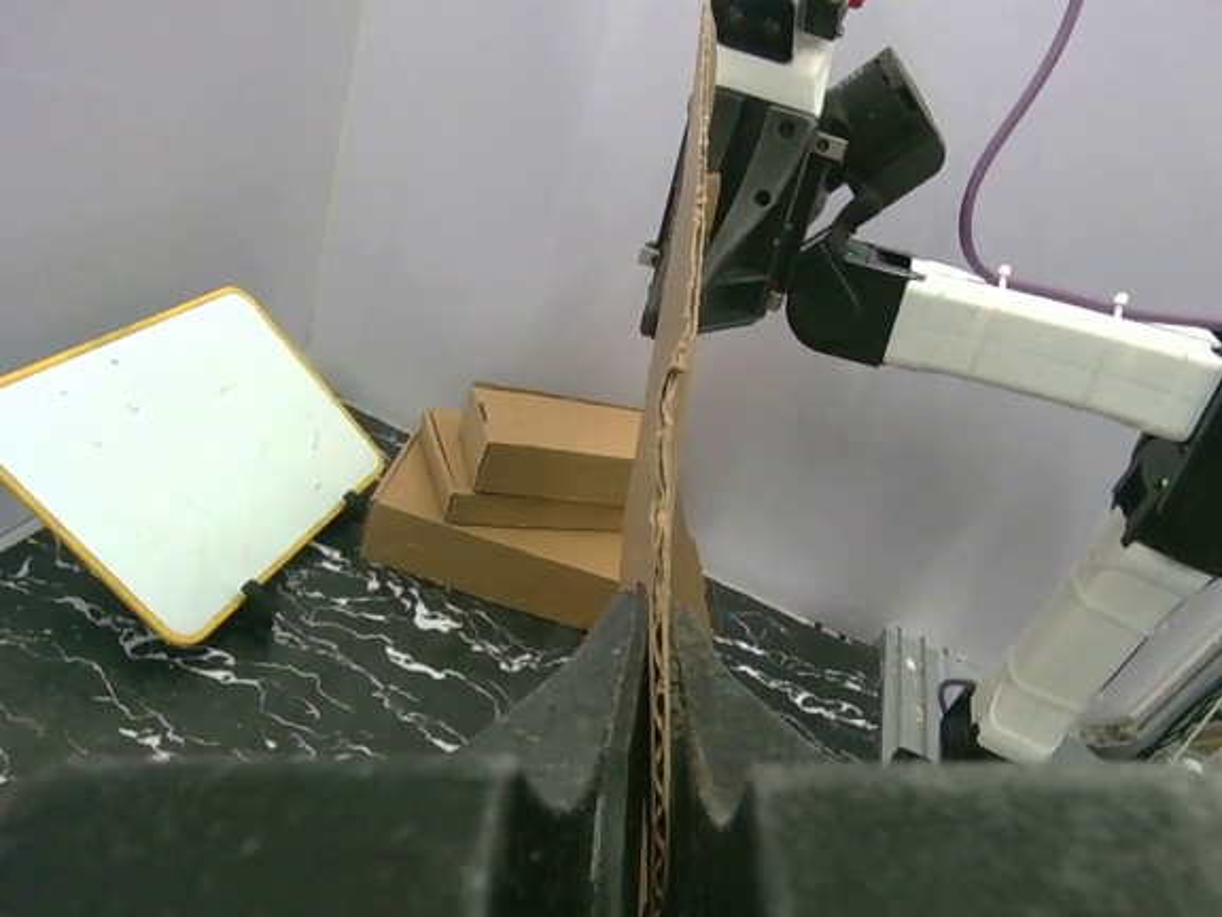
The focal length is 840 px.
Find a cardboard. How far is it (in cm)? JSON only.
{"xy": [548, 574], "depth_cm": 74.1}
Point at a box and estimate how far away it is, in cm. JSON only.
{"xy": [531, 444], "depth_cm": 70.8}
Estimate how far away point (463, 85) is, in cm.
78.5
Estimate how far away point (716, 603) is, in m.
0.872
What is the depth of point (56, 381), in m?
0.572
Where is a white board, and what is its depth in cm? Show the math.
Position in the image: (181, 446)
Edges: (86, 345), (286, 558)
Apparent span = √((286 − 86)² + (558 − 345)²) = 292 px
Real span ≈ 21.0 cm
Distance from the camera = focal length × real span / apparent span = 840 × 21.0 / 292 = 60.4 cm
